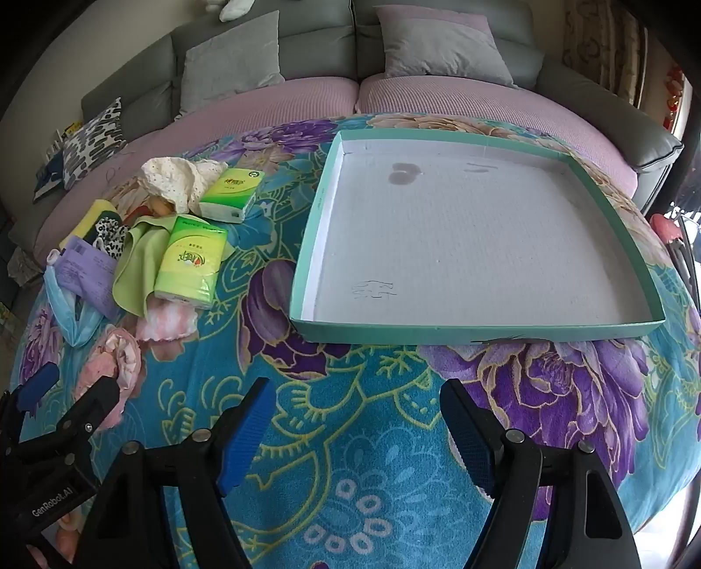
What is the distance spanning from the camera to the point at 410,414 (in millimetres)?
134

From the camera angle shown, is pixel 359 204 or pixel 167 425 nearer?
pixel 167 425

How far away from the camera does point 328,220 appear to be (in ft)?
0.703

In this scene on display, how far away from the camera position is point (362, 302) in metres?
0.174

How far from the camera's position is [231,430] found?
0.076 m

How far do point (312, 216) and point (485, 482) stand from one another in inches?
7.16

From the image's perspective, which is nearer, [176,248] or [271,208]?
[176,248]

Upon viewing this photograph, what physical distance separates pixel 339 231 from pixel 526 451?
0.191 m

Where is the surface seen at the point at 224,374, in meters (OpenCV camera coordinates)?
(-0.085, 0.043, 0.157)

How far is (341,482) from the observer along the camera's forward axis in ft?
0.385

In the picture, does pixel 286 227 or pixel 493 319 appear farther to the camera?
pixel 286 227

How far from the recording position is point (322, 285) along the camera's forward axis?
0.184 meters

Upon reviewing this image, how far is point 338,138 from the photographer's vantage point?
0.245m

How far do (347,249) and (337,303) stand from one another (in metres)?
0.047

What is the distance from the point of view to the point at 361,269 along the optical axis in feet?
0.614

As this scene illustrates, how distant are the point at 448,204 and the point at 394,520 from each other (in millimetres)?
233

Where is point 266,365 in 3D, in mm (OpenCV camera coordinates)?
(-55, 35, 159)

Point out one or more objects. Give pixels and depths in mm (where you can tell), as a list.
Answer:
- empty teal tray [478, 326]
- floral blanket [351, 482]: 117 mm
